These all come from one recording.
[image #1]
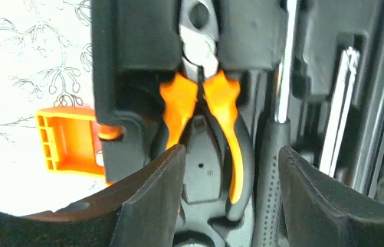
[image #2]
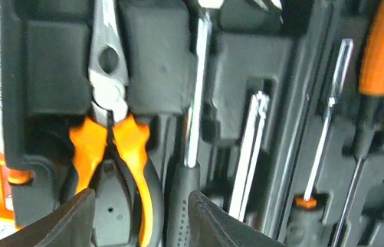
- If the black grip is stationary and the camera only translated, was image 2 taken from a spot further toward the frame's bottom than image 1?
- No.
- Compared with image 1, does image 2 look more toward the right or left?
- Right.
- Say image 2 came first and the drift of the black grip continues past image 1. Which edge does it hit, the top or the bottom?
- The top.
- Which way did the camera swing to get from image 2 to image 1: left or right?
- Left.
